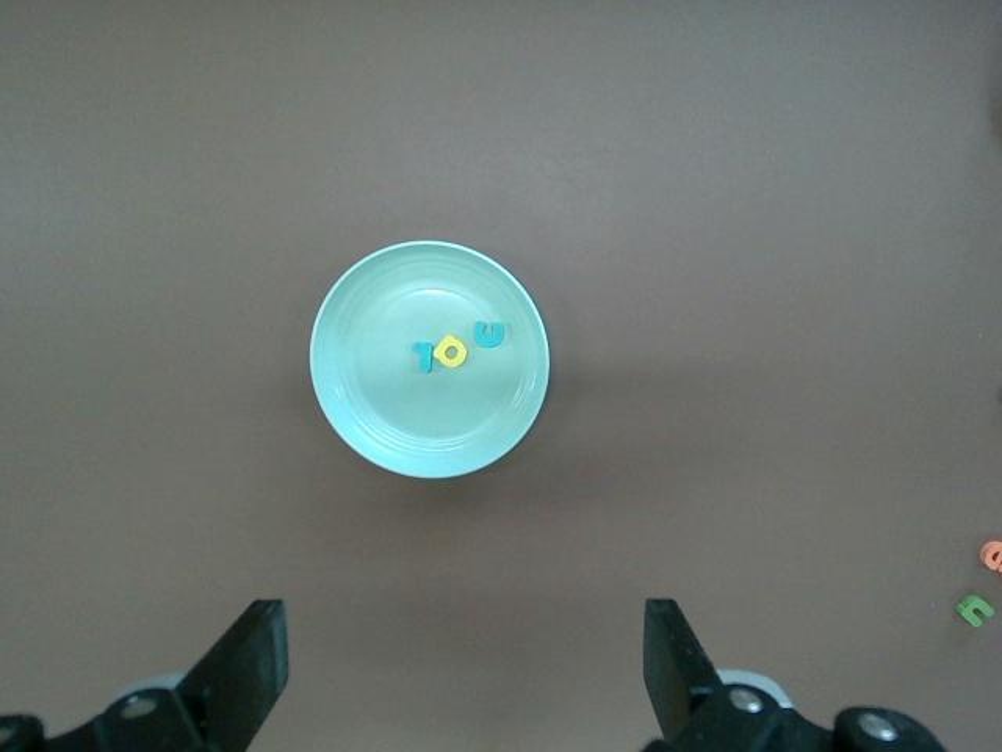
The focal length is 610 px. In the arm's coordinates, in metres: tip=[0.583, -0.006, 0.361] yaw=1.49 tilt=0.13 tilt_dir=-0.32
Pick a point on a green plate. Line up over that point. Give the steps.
Green plate: at (376, 409)
Spot straight below the gripper: (506, 364)
Gap right in the picture ≈ -0.114 m
Gap up in the picture ≈ -0.038 m
Picture right, in the arm's axes = (cos(yaw), sin(yaw)) = (cos(1.49), sin(1.49)) = (0.081, 0.997)
Picture up, in the arm's axes = (-sin(yaw), cos(yaw)) = (-0.997, 0.081)
Move = gap right × picture right + gap up × picture up = -0.114 × (0.081, 0.997) + (-0.038) × (-0.997, 0.081) = (0.029, -0.117) m
Target = tip + move = (0.583, -0.006) + (0.029, -0.117) = (0.612, -0.123) m
Distance to move = √(0.029² + (-0.117)²) = 0.121 m
Lined up already (within 0.02 m)? 0.121 ≥ 0.02, so no
